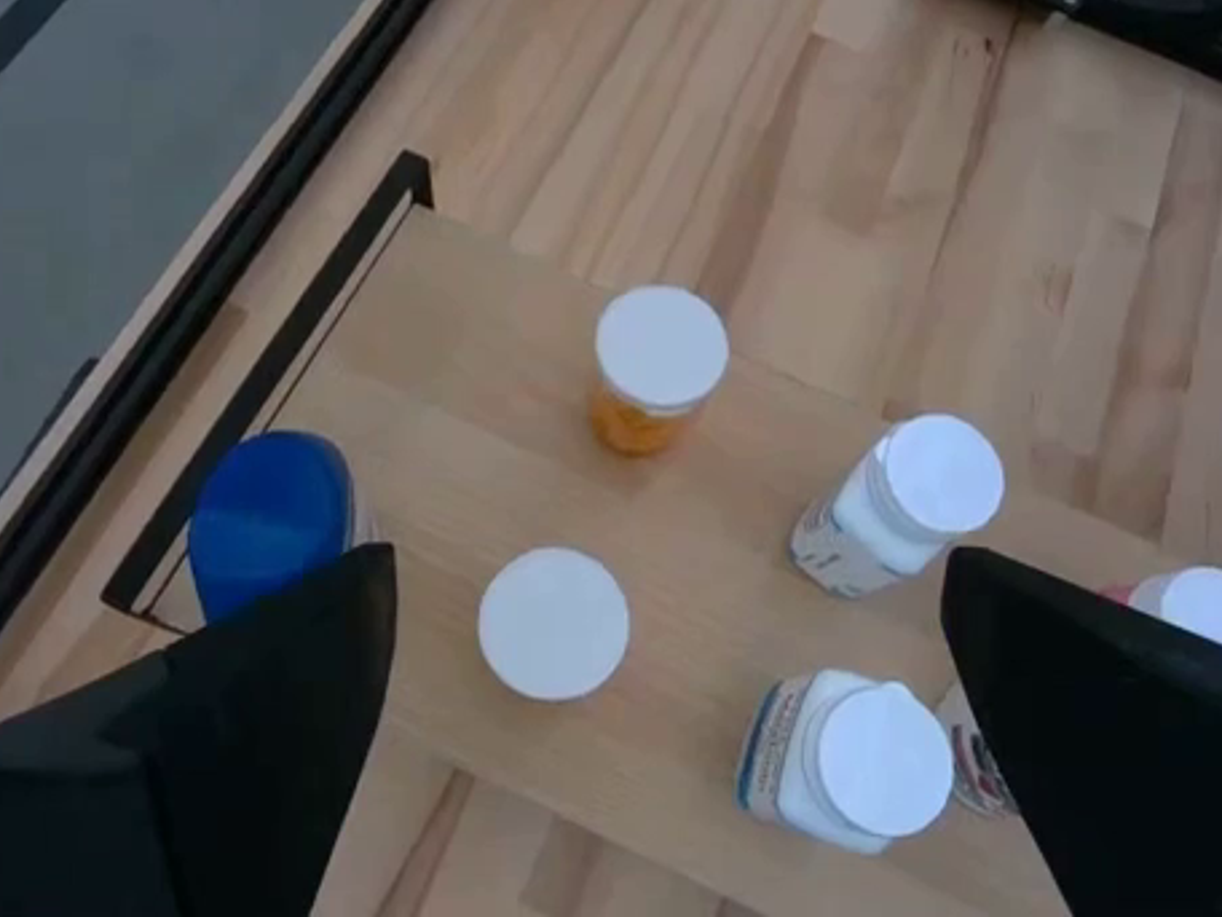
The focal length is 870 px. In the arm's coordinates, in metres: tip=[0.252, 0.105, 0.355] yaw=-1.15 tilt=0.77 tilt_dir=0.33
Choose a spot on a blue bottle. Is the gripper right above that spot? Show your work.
Blue bottle: pixel (277, 518)
Going straight down, the gripper lands at: (585, 744)
Gap right in the image ~ -0.088 m
Gap up in the image ~ 0.048 m
Image right, in the arm's axes = (cos(yaw), sin(yaw)) = (cos(-1.15), sin(-1.15)) = (0.408, -0.913)
Image up, in the arm's axes = (-sin(yaw), cos(yaw)) = (0.913, 0.408)
Move = gap right * image right + gap up * image up = -0.088 * (0.408, -0.913) + 0.048 * (0.913, 0.408) = (0.008, 0.100) m
New position = tip + move = (0.252, 0.105) + (0.008, 0.100) = (0.260, 0.205) m
Distance to move = sqrt(0.008**2 + 0.100**2) = 0.100 m
Lined up (within 0.02 m)? 0.100 >= 0.02, so no
